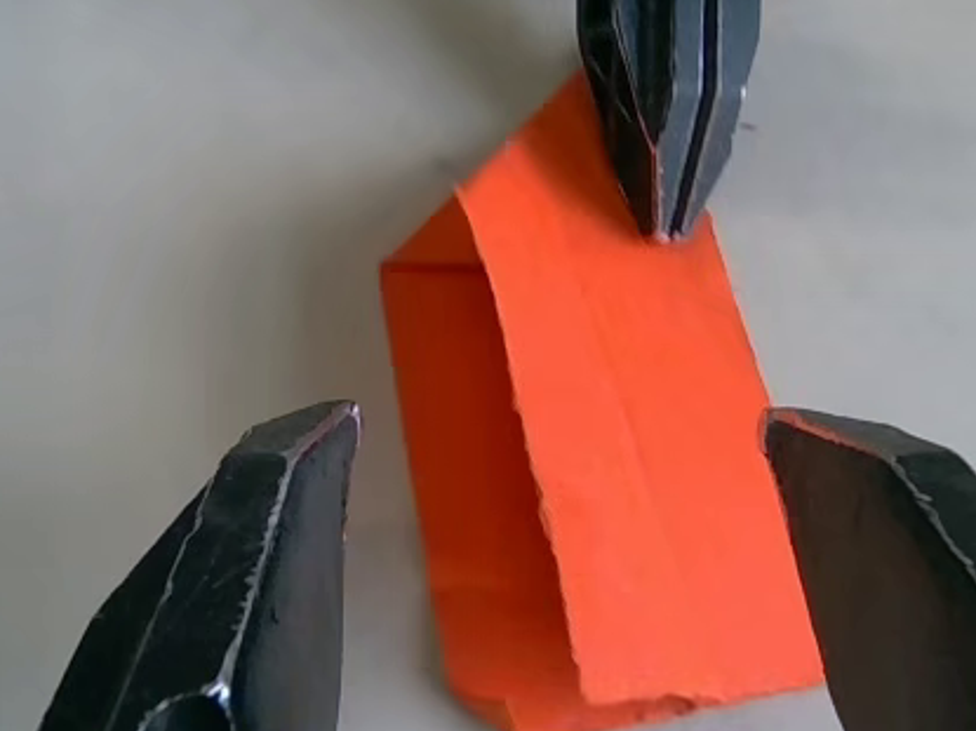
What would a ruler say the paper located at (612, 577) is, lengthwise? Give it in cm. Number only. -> 10.5
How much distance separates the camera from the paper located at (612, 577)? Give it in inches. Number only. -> 5.2
